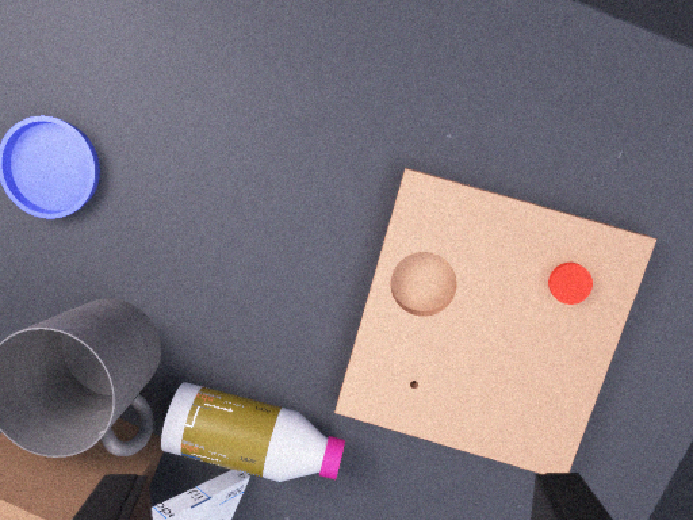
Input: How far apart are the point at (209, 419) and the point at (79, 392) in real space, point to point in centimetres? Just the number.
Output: 11.8
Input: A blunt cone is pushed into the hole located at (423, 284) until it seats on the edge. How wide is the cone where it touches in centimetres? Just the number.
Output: 4.8
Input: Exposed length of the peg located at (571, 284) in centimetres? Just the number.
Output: 0.7
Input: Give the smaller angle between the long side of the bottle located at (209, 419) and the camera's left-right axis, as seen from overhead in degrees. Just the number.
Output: 13
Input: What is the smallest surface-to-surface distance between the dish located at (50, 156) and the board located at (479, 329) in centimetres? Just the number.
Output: 22.0
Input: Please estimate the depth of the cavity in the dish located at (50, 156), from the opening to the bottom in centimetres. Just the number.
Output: 0.9
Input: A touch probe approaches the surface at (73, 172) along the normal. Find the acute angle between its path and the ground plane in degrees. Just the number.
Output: 90
